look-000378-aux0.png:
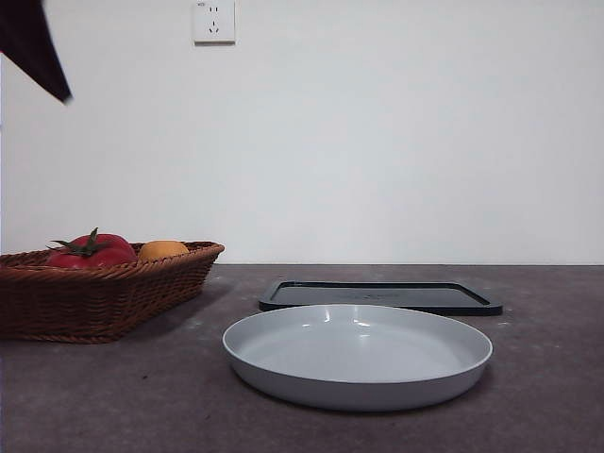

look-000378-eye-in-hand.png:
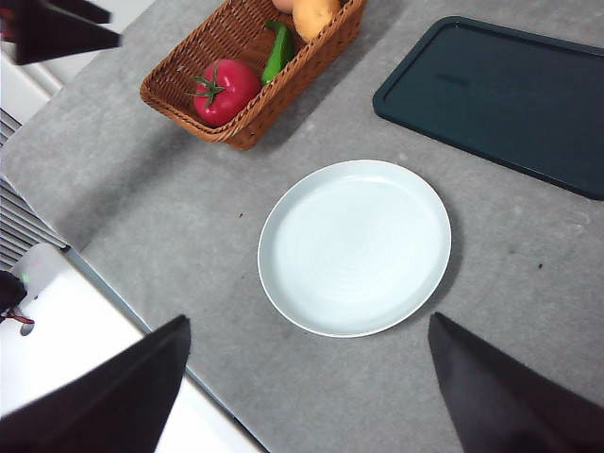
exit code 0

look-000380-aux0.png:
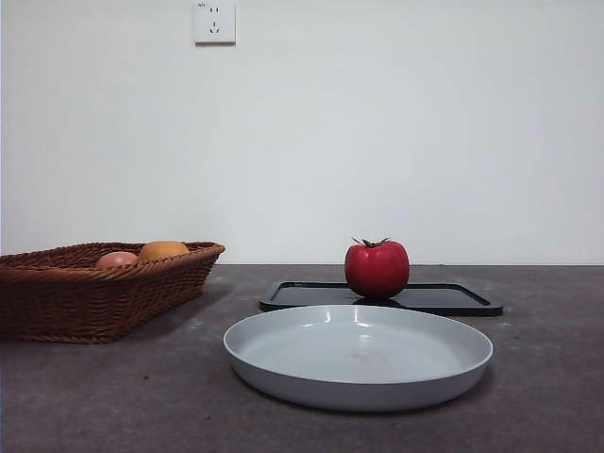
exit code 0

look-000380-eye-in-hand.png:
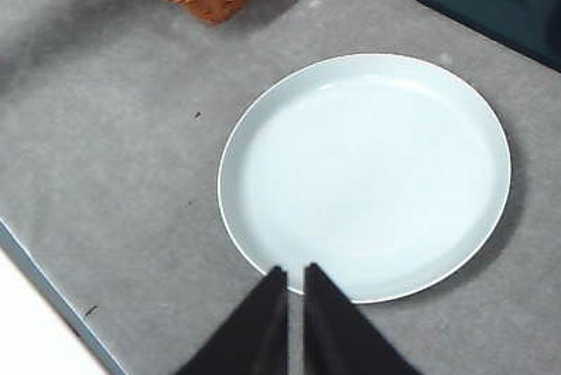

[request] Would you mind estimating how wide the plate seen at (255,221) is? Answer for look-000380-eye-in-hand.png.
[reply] 18.4 cm
